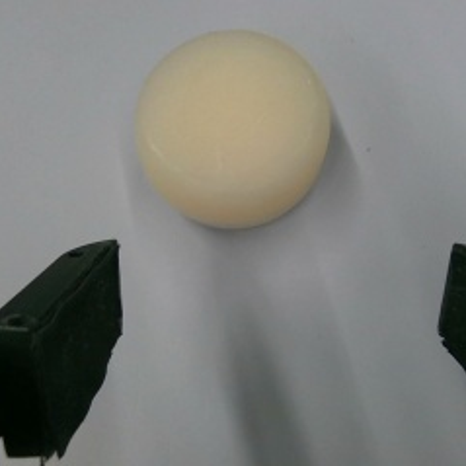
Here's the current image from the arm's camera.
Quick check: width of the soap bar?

6.2 cm

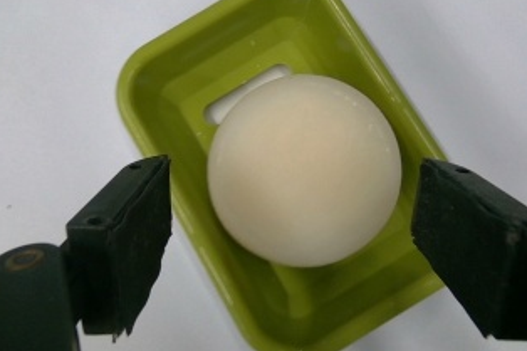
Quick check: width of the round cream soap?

6.4 cm

